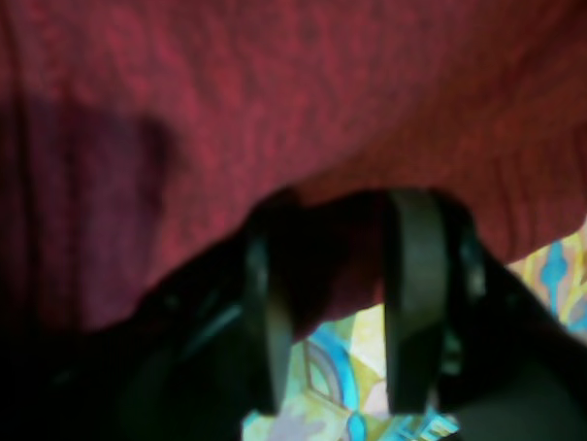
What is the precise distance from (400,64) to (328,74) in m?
0.02

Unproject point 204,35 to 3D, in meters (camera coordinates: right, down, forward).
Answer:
(-0.016, -0.033, 0.101)

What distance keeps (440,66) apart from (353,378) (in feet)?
0.27

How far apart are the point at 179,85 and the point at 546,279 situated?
0.441 ft

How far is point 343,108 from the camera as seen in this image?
0.11 metres

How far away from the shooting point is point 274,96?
0.348 ft

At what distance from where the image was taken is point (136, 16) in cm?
9.5

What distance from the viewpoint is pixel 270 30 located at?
0.346 ft

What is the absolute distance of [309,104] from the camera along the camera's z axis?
109mm

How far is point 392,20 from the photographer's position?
112 mm

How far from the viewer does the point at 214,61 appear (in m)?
0.10

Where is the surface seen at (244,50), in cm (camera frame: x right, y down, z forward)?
(-0.9, -3.2, 10.4)

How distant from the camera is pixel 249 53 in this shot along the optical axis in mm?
105

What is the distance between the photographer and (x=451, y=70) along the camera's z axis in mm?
120

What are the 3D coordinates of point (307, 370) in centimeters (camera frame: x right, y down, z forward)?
(0.4, 3.9, 13.5)
